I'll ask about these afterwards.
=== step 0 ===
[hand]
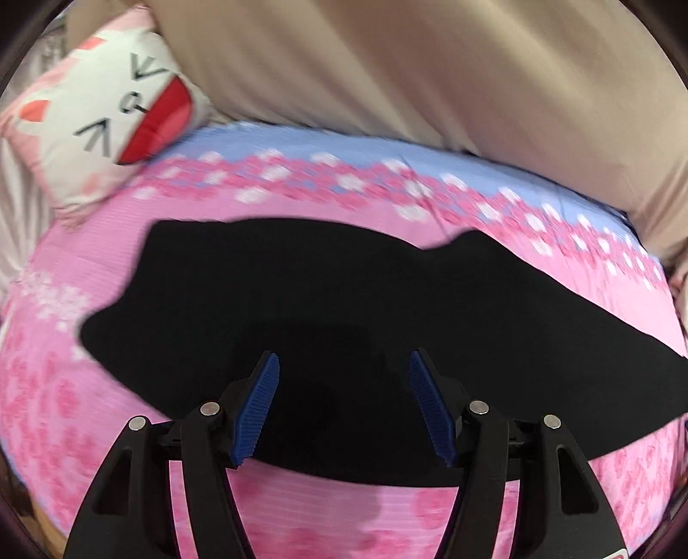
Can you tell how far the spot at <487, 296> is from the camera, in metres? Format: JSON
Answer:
{"value_m": 0.212}
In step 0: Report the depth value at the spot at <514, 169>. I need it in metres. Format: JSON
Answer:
{"value_m": 0.380}
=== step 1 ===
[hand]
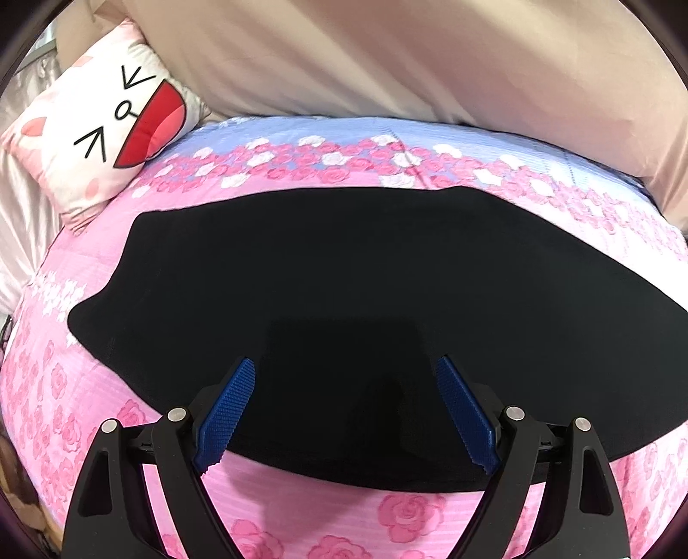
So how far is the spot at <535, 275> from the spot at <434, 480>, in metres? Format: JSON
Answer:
{"value_m": 0.161}
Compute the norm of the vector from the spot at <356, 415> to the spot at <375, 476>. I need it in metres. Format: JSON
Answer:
{"value_m": 0.036}
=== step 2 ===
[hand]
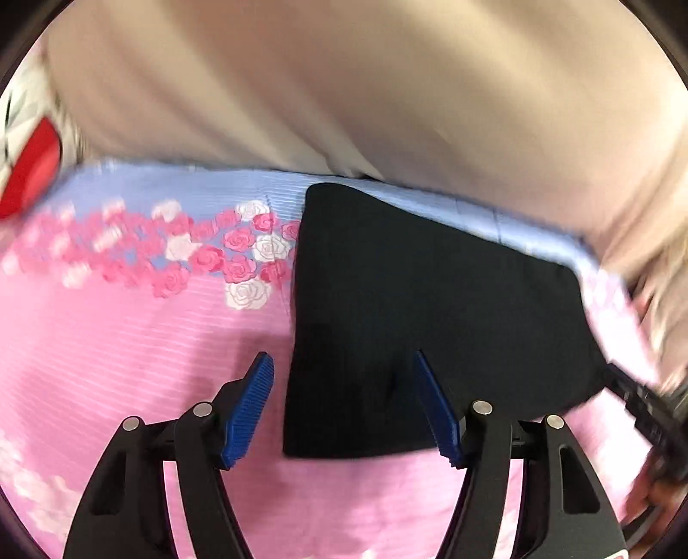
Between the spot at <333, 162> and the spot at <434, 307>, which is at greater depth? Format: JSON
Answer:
{"value": "spot at <333, 162>"}
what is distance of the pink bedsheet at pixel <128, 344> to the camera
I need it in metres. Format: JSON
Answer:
{"value_m": 0.150}
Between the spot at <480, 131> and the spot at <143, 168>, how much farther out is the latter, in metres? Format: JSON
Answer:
{"value_m": 0.080}
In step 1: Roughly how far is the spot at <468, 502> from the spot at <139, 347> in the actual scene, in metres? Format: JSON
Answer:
{"value_m": 0.241}
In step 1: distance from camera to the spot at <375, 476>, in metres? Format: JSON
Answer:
{"value_m": 0.112}
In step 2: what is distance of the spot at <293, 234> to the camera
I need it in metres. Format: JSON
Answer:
{"value_m": 0.262}
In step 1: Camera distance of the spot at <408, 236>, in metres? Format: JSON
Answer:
{"value_m": 0.187}
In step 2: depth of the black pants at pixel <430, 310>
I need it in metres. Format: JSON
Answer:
{"value_m": 0.198}
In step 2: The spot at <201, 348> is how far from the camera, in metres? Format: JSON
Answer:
{"value_m": 0.167}
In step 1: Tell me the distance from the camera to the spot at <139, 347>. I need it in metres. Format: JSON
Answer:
{"value_m": 0.153}
